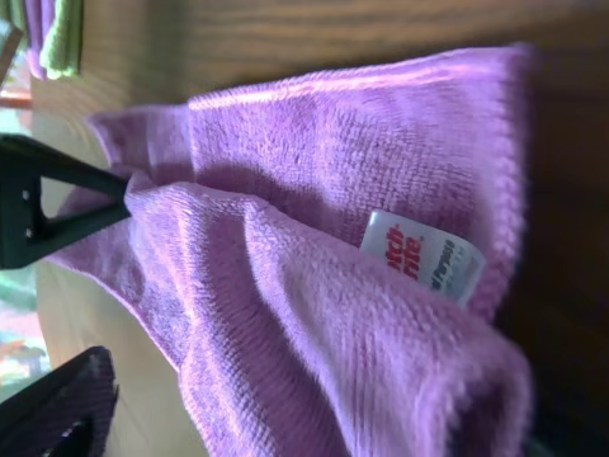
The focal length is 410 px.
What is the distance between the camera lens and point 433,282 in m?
0.095

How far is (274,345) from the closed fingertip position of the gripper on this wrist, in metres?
0.027

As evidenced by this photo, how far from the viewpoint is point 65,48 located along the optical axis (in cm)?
35.7

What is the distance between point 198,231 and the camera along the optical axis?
140mm

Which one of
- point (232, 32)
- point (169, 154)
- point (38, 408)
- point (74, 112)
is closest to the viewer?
point (38, 408)

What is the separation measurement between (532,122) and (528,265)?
0.090 ft

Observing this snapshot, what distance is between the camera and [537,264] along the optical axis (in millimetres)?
83

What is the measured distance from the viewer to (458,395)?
73 mm

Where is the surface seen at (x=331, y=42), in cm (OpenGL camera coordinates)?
(0.8, 5.4, -12.0)

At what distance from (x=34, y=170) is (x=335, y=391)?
189 mm

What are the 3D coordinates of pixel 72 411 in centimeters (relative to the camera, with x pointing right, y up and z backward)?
(-4.3, -3.4, -7.2)

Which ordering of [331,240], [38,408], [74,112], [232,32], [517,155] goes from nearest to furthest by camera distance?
[38,408] < [517,155] < [331,240] < [232,32] < [74,112]

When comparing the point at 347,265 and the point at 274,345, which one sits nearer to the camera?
the point at 347,265

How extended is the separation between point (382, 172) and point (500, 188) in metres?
0.030

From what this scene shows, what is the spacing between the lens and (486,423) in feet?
0.242

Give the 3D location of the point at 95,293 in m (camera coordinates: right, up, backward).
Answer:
(-0.200, -0.063, -0.377)

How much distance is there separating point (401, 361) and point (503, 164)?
0.044 metres

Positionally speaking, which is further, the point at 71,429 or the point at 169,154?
the point at 169,154

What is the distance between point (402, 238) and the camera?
0.331 ft

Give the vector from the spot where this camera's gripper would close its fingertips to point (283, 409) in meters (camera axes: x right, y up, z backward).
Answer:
(0.003, -0.015, -0.018)

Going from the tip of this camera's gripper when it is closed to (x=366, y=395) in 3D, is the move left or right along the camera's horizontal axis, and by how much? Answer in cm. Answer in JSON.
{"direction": "right", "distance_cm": 2.2}

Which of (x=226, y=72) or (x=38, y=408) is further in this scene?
(x=226, y=72)

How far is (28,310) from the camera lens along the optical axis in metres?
1.293

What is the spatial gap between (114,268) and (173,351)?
9.5cm

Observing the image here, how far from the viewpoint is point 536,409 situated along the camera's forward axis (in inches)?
2.66

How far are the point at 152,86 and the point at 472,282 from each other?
208 millimetres

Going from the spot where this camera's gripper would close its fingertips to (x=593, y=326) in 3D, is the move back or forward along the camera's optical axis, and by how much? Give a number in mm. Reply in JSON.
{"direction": "back", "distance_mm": 18}
